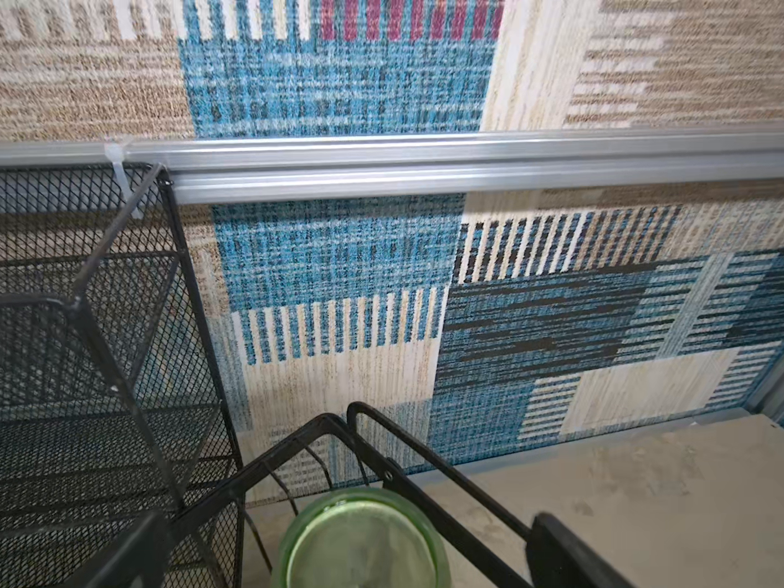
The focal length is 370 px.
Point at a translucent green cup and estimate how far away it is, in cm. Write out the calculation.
Location: (360, 580)
Edge pixels: (271, 576), (450, 576)
Size in pixels = 450 - 271 = 179 px
Physical size ≈ 6.1 cm
Depth = focal length * physical size / size in pixels = 370 * 6.1 / 179 = 12.6 cm
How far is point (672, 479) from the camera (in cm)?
47.0
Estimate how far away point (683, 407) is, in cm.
56.0
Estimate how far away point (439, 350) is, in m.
0.41
